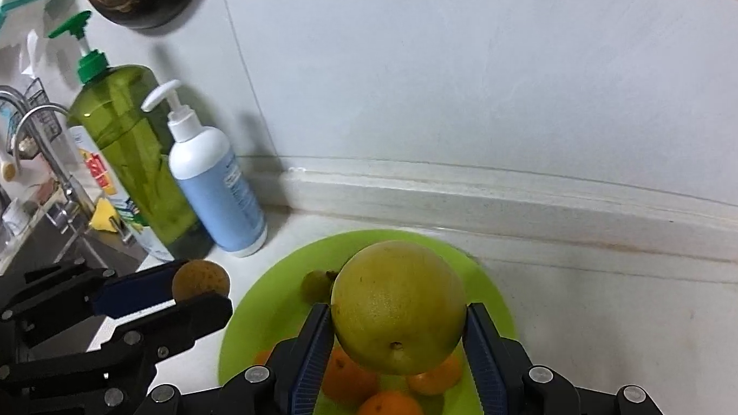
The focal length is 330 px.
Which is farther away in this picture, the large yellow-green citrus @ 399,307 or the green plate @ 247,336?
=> The green plate.
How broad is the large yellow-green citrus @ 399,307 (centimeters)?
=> Approximately 4.7 cm.
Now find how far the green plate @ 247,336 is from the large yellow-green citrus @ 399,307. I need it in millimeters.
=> Approximately 193 mm.
